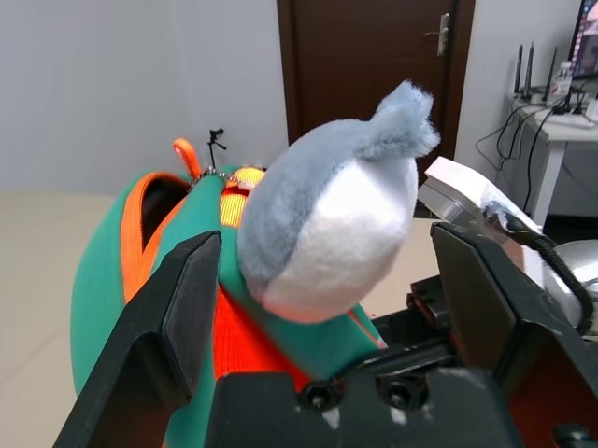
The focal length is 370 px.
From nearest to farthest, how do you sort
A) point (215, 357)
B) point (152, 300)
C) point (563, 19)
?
point (152, 300) < point (215, 357) < point (563, 19)

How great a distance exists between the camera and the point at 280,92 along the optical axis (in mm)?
2236

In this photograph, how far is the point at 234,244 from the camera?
159 mm

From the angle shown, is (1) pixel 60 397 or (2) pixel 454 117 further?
(2) pixel 454 117

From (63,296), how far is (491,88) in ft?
7.094

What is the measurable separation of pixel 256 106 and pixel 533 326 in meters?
2.381

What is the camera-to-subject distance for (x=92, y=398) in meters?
0.067

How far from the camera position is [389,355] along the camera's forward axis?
20.8cm

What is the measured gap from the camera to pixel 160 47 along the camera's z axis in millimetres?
1975

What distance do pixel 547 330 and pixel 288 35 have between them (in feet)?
7.389

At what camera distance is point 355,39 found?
2002 millimetres

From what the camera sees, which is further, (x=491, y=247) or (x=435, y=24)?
(x=435, y=24)

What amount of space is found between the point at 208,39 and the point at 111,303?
7.632 feet

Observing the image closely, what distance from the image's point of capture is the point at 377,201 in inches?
4.48

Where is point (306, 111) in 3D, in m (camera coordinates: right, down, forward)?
(0.042, -0.697, 2.273)

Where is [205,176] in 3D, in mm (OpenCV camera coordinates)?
(-49, -25, 194)

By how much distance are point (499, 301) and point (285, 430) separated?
0.055m

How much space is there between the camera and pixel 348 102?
218.9cm

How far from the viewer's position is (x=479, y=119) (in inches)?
81.27

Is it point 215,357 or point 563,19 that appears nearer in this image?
point 215,357

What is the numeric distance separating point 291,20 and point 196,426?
2.233 metres

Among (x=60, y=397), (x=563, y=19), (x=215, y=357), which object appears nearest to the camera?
(x=215, y=357)

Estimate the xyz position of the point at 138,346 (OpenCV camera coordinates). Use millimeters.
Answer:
(-34, 26, 78)
